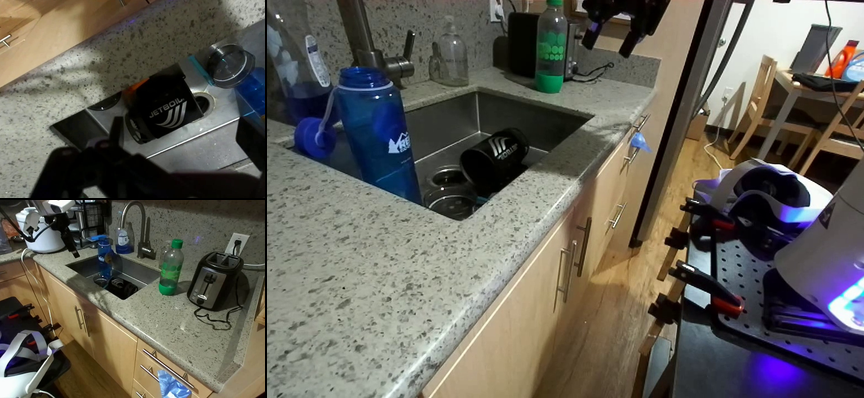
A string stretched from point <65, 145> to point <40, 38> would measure 35.2 cm.
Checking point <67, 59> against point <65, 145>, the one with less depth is point <67, 59>.
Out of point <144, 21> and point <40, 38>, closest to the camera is point <144, 21>.
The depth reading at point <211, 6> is 28.7 cm.
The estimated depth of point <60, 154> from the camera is 10.5 cm.
